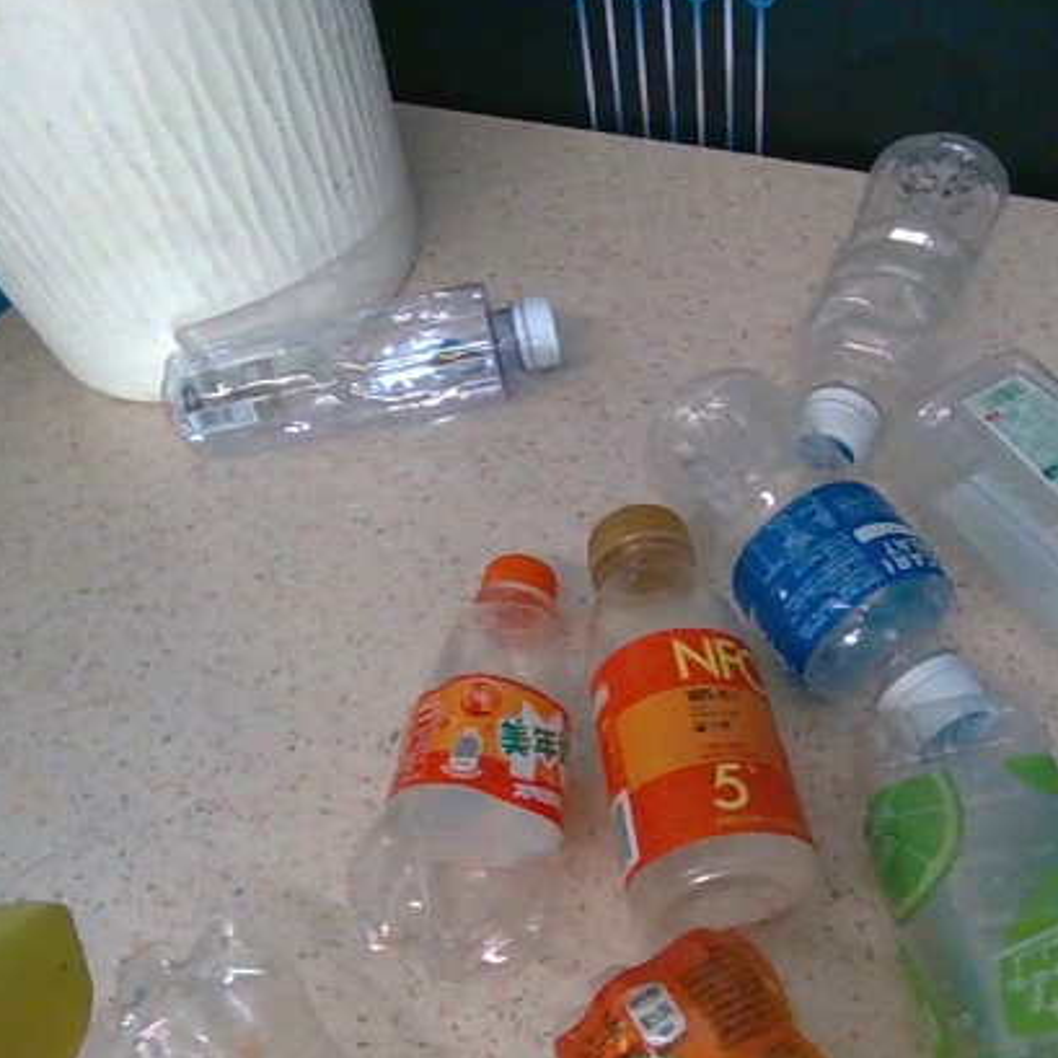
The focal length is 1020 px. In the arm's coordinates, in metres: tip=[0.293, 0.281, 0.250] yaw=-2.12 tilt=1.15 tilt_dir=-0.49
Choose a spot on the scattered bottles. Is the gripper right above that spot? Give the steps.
Scattered bottles: at (707, 748)
Spot straight below the gripper: below the picture
Error right in the picture ~ 0.013 m
Error up in the picture ~ 0.117 m
Picture right, in the arm's axes = (cos(yaw), sin(yaw)) = (cos(-2.12), sin(-2.12)) = (-0.522, -0.853)
Picture up, in the arm's axes = (-sin(yaw), cos(yaw)) = (0.853, -0.522)
Move = error right * picture right + error up * picture up = 0.013 * (-0.522, -0.853) + 0.117 * (0.853, -0.522) = (0.093, -0.072) m
Goal = tip + move = (0.293, 0.281) + (0.093, -0.072) = (0.386, 0.209) m
Distance to move = sqrt(0.093**2 + (-0.072)**2) = 0.118 m
Lined up (within 0.02 m)? 0.118 >= 0.02, so no
